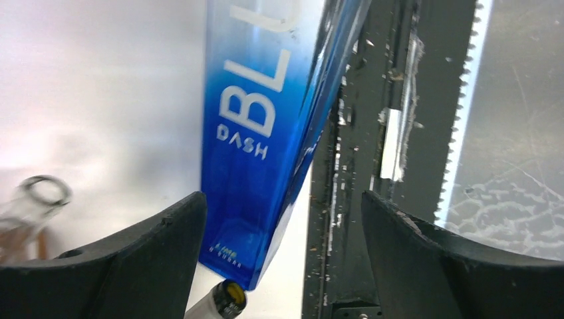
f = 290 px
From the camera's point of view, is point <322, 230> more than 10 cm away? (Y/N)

Y

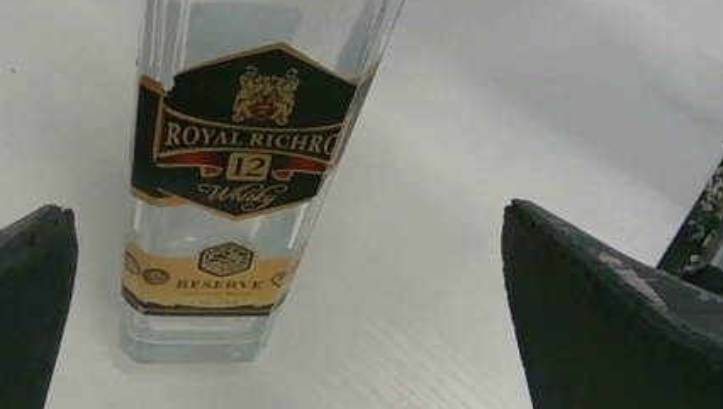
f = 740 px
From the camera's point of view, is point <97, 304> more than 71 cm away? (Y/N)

N

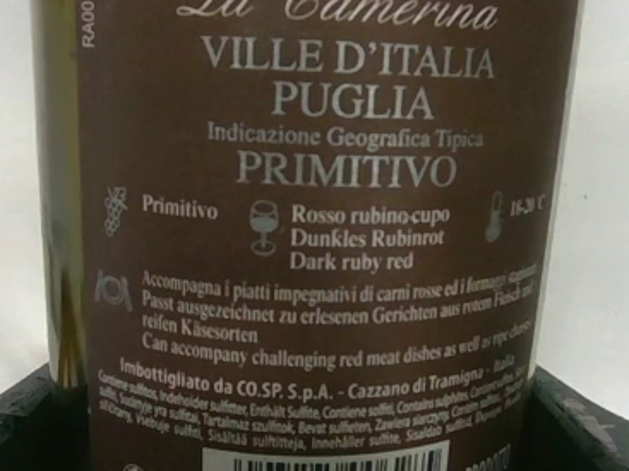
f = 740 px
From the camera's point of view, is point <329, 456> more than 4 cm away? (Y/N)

Y

